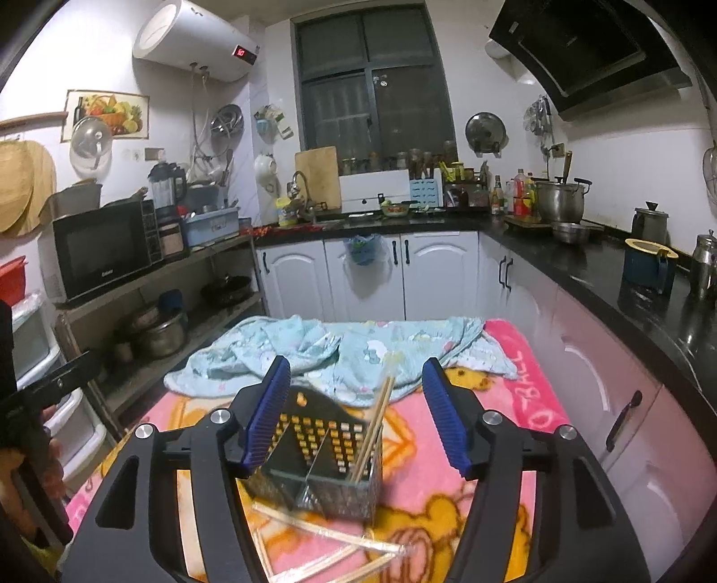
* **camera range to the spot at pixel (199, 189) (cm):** 127.2
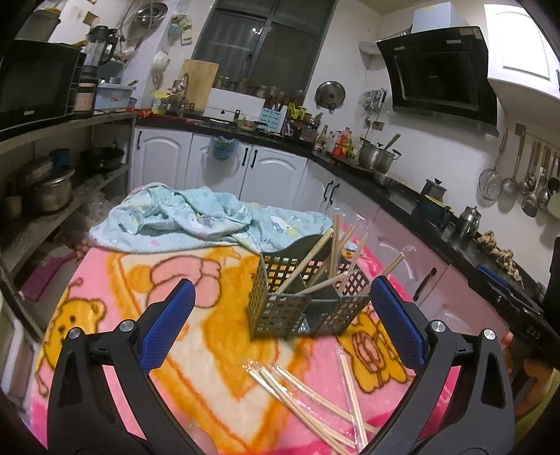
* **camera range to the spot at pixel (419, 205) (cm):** 91.3
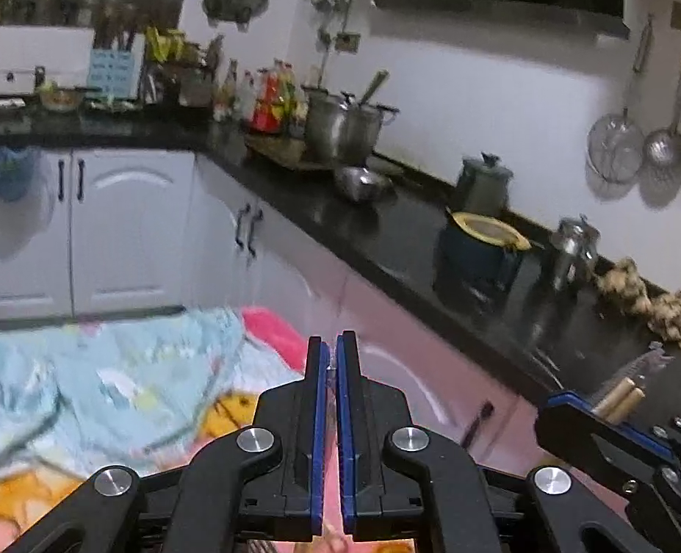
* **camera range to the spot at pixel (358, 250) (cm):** 77.2
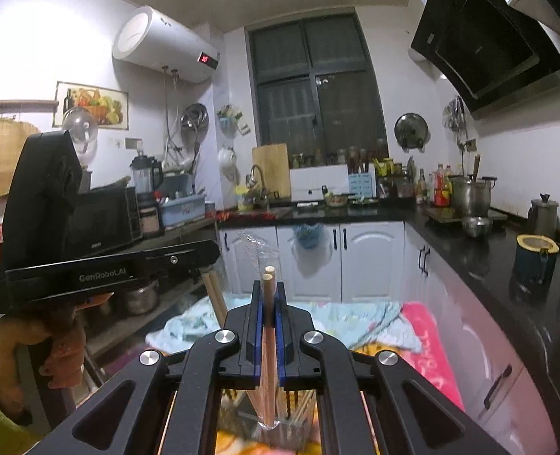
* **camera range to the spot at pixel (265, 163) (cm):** 204.4
